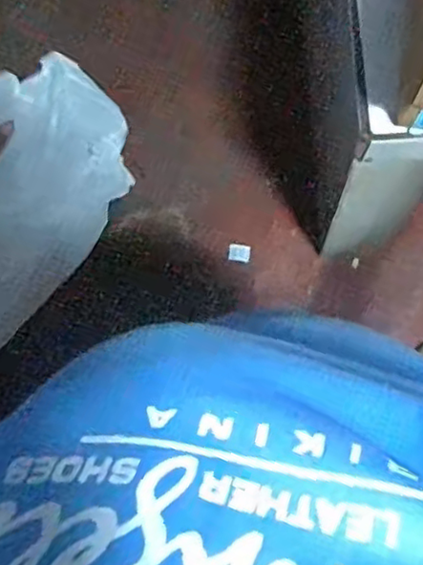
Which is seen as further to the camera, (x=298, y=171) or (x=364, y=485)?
(x=298, y=171)

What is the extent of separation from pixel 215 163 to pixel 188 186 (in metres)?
0.087

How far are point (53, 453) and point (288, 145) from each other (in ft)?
4.101

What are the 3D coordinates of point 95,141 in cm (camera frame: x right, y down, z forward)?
(-13.3, -16.3, 71.6)

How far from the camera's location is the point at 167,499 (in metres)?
0.223

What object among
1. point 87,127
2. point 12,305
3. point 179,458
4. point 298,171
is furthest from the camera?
point 298,171

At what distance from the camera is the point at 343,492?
8.70 inches

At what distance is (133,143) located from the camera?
1515 mm

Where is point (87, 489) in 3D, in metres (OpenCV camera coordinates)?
(-0.040, 0.067, 0.229)

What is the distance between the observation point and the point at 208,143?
4.899 feet

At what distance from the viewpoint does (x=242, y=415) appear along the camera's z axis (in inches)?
9.54

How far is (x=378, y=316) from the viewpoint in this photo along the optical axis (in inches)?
56.19

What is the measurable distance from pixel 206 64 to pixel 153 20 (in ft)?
0.585

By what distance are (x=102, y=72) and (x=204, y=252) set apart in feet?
1.652

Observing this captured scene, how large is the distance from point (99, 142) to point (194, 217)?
0.806 m

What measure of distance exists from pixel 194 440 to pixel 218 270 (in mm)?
1256

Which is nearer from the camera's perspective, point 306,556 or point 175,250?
point 306,556

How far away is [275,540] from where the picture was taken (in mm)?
214

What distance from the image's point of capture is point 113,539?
211 mm

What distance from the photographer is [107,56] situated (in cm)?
147.6

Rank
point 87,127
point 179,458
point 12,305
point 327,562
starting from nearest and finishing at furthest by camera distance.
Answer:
point 327,562 < point 179,458 < point 87,127 < point 12,305

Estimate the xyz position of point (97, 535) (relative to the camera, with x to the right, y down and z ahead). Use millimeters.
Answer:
(-33, 75, 212)

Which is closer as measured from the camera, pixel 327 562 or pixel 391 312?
pixel 327 562
